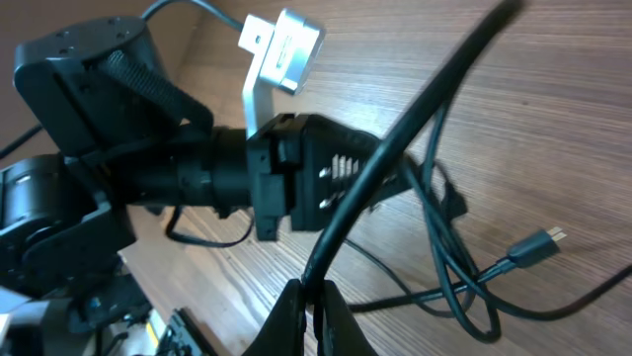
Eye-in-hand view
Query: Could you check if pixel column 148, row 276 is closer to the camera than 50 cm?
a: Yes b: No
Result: b
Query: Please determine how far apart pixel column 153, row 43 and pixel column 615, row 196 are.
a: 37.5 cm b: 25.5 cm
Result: a
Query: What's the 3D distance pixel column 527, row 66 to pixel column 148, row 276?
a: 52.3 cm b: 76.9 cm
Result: b
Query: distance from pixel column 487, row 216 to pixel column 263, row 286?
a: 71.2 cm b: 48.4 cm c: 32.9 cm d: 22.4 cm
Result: c
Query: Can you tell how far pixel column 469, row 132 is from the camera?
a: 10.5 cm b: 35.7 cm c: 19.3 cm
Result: b
